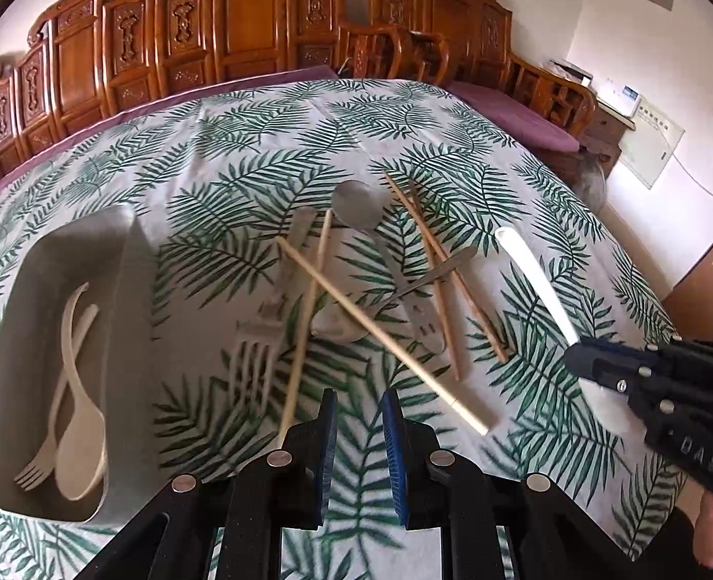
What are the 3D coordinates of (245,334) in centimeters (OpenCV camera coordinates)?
(-6.3, 2.5, 17.0)

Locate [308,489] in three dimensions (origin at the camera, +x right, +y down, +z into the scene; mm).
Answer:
(-13, 51, 69)

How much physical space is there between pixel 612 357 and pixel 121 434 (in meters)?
0.237

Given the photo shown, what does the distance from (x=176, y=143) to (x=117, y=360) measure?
13.78 inches

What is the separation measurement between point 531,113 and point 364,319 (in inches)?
49.18

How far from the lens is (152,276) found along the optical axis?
200 millimetres

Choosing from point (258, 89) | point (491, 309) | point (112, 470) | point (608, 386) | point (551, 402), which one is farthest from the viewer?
point (258, 89)

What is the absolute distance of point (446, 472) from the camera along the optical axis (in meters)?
0.068

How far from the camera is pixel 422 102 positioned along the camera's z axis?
1.642ft

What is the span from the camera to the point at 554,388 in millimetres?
182

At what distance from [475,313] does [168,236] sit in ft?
0.838

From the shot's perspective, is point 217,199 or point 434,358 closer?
point 434,358

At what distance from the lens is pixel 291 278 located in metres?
0.218

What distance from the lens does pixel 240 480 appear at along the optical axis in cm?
6.6

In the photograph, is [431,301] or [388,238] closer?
[431,301]

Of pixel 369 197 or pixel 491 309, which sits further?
pixel 369 197

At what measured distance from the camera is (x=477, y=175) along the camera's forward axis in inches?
13.32

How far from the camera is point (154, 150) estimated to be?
0.337 m

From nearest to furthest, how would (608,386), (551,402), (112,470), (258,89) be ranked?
(112,470) → (608,386) → (551,402) → (258,89)

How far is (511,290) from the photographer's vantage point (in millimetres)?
233

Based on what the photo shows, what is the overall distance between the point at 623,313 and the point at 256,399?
13.38 inches

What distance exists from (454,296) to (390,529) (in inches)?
6.30

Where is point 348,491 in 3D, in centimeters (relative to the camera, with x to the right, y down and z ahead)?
(-0.4, 10.2, 13.7)
